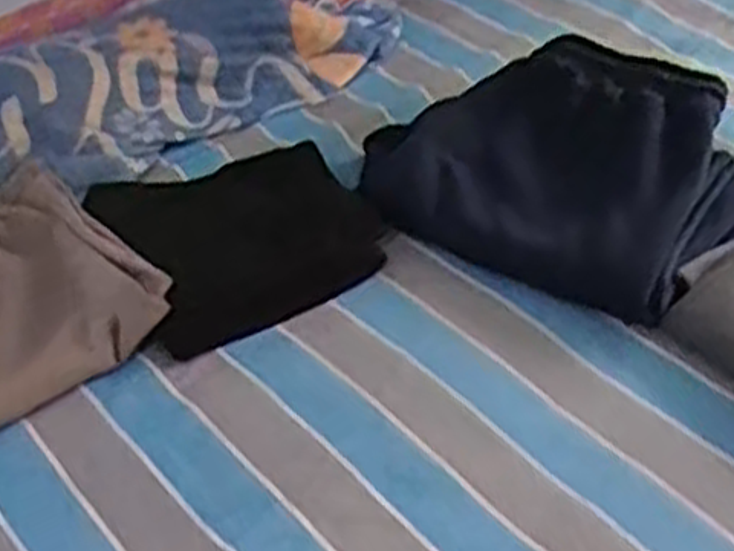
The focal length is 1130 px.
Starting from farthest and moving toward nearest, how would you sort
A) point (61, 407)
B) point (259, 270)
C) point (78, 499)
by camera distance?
1. point (259, 270)
2. point (61, 407)
3. point (78, 499)

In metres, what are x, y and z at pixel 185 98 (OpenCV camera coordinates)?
(-0.186, -0.182, 1.154)

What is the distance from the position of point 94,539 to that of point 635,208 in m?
0.51

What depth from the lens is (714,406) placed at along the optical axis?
84.1 cm

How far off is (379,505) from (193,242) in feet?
0.96

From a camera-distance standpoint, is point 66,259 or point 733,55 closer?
point 66,259

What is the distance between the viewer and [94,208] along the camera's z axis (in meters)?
1.00

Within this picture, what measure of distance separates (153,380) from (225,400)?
5.8 centimetres

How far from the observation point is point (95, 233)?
3.180 ft

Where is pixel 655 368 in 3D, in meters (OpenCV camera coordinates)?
(0.218, 0.070, 0.870)

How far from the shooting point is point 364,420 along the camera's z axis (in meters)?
0.83

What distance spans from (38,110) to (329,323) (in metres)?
0.36

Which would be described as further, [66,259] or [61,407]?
[66,259]

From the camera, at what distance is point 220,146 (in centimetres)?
109.6

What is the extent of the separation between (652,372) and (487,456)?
16.1cm

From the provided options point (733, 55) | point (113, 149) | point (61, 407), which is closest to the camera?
point (61, 407)

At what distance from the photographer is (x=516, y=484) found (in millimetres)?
776

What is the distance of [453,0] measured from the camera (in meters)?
1.35

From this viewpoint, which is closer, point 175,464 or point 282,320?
point 175,464

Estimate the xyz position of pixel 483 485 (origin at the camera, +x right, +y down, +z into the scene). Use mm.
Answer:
(80, 145, 786)

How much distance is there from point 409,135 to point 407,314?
206 millimetres

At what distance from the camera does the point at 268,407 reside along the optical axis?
855mm

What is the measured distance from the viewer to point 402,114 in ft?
3.84
